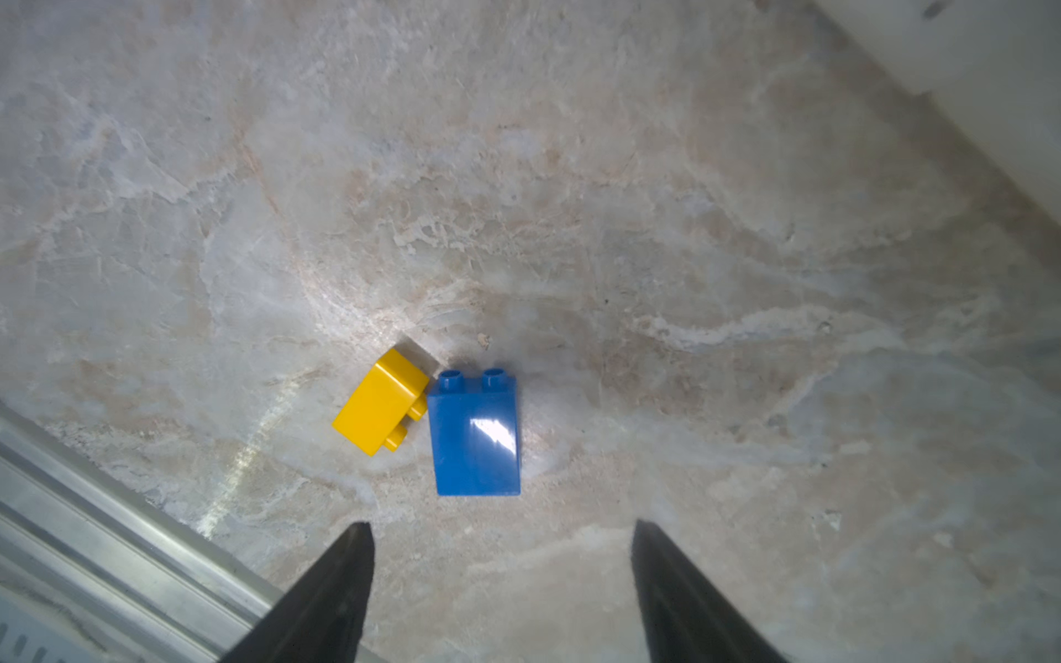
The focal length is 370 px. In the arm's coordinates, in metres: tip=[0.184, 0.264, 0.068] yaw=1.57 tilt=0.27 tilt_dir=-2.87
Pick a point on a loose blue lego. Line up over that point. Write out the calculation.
Loose blue lego: pixel (476, 440)
Going straight down, the gripper lands at: (509, 456)
Offset right in the picture ≈ -0.012 m
Offset up in the picture ≈ 0.005 m
Picture right, in the arm's axes = (cos(yaw), sin(yaw)) = (cos(1.57), sin(1.57)) = (0.001, 1.000)
Picture up, in the arm's axes = (-sin(yaw), cos(yaw)) = (-1.000, 0.001)
Move = offset right × picture right + offset up × picture up = -0.012 × (0.001, 1.000) + 0.005 × (-1.000, 0.001) = (-0.005, -0.012) m
Goal = tip + move = (0.184, 0.264) + (-0.005, -0.012) = (0.179, 0.252) m
Length of the move = √((-0.005)² + (-0.012)²) = 0.013 m
Lined up before moving (within 0.02 m)? 0.013 < 0.02, so yes
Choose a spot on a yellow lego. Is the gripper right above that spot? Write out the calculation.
Yellow lego: pixel (379, 410)
Going straight down, the gripper lands at: (509, 456)
Offset right in the picture ≈ -0.046 m
Offset up in the picture ≈ 0.015 m
Picture right, in the arm's axes = (cos(yaw), sin(yaw)) = (cos(1.57), sin(1.57)) = (0.001, 1.000)
Picture up, in the arm's axes = (-sin(yaw), cos(yaw)) = (-1.000, 0.001)
Move = offset right × picture right + offset up × picture up = -0.046 × (0.001, 1.000) + 0.015 × (-1.000, 0.001) = (-0.015, -0.046) m
Goal = tip + move = (0.184, 0.264) + (-0.015, -0.046) = (0.169, 0.218) m
Length of the move = √((-0.015)² + (-0.046)²) = 0.048 m
Lined up (within 0.02 m)? 0.048 ≥ 0.02, so no
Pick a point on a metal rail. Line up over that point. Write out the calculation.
Metal rail: pixel (114, 551)
Going straight down, the gripper lands at: (509, 456)
Offset right in the picture ≈ -0.191 m
Offset up in the picture ≈ -0.066 m
Picture right, in the arm's axes = (cos(yaw), sin(yaw)) = (cos(1.57), sin(1.57)) = (0.001, 1.000)
Picture up, in the arm's axes = (-sin(yaw), cos(yaw)) = (-1.000, 0.001)
Move = offset right × picture right + offset up × picture up = -0.191 × (0.001, 1.000) + (-0.066) × (-1.000, 0.001) = (0.066, -0.191) m
Goal = tip + move = (0.184, 0.264) + (0.066, -0.191) = (0.250, 0.073) m
Length of the move = √(0.066² + (-0.191)²) = 0.202 m
Lined up before moving (within 0.02 m)? 0.202 ≥ 0.02, so no
